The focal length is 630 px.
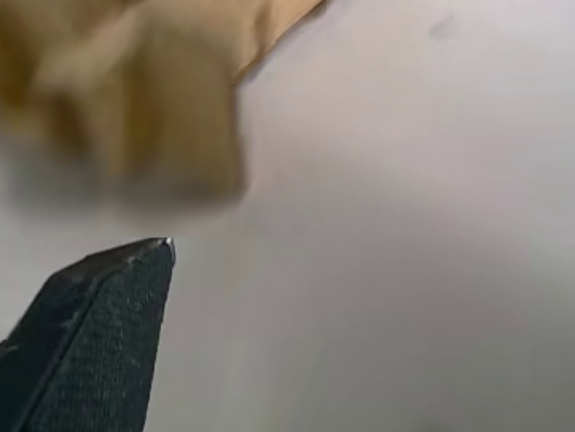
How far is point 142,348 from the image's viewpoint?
89mm

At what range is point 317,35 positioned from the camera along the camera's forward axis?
0.706 ft

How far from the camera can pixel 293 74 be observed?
200 mm

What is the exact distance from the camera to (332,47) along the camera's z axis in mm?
211

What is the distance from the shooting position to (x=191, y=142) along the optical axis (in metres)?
0.156

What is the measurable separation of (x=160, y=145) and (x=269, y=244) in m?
0.038

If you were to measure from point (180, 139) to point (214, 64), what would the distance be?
2.5 centimetres

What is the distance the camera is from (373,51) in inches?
8.28

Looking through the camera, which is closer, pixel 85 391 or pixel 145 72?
pixel 85 391

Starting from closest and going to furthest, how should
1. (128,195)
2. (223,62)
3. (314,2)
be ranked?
(223,62) → (128,195) → (314,2)

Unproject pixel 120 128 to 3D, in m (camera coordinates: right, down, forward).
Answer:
(-0.040, -0.021, 0.154)

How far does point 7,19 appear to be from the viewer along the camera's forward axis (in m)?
0.158

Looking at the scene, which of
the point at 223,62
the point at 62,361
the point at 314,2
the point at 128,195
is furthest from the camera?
the point at 314,2

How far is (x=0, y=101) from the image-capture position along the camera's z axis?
0.166 metres

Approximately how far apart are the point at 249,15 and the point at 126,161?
0.191ft

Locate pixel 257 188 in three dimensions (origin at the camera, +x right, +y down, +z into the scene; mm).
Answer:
(-8, -7, 166)

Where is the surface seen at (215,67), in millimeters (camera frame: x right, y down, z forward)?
(-15, -32, 139)

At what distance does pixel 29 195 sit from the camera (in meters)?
0.163

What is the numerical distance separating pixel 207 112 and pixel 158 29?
0.86 inches

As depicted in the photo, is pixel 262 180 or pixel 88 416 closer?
pixel 88 416

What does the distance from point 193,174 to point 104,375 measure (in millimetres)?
94

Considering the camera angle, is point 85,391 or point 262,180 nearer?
point 85,391

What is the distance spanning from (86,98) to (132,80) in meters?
0.012
